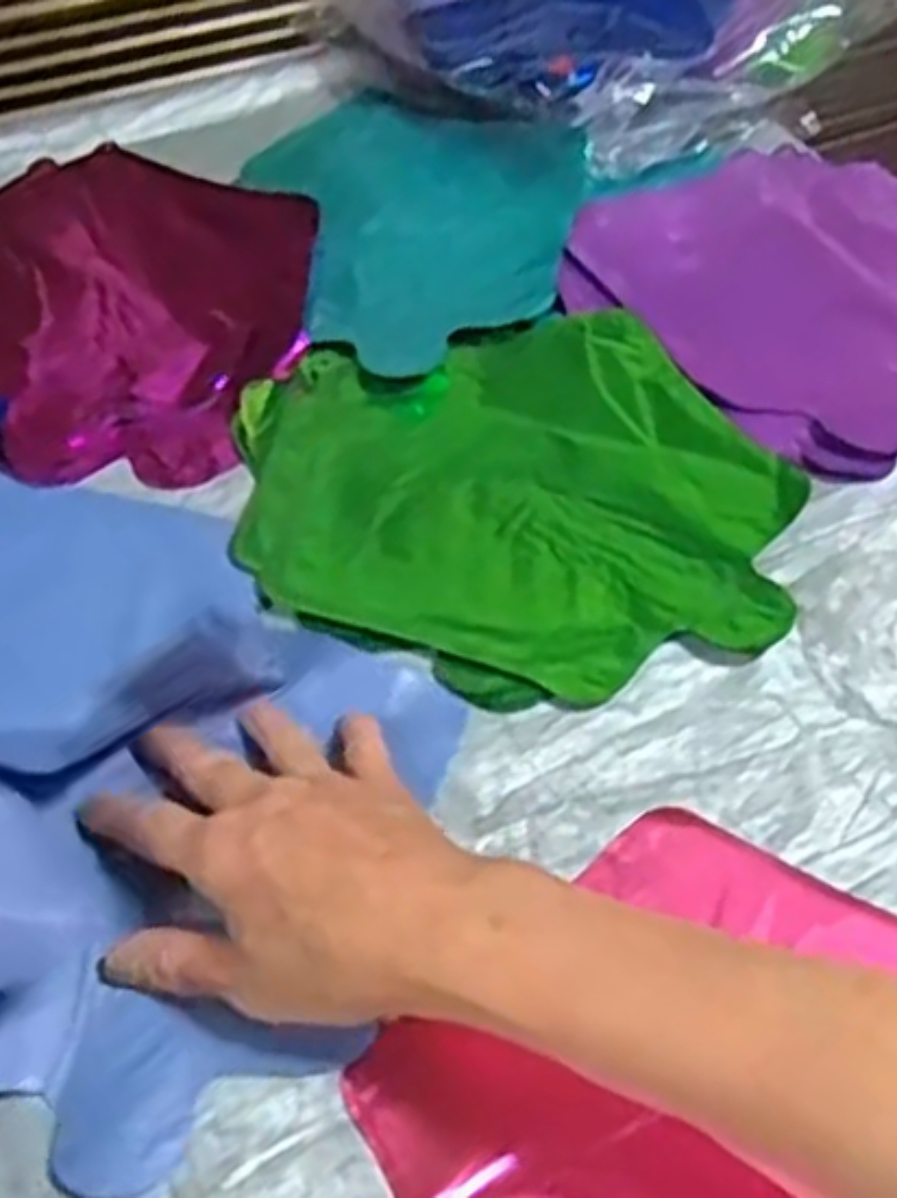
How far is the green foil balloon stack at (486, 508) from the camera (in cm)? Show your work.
Edge pixels: (244, 505), (804, 505)
Physical size ≈ 25.7 cm
Size in the image = 804 - 244 = 560 px
Focal length ≈ 1340 px
Depth = focal length * physical size / size in the image = 1340 * 25.7 / 560 = 61.5 cm
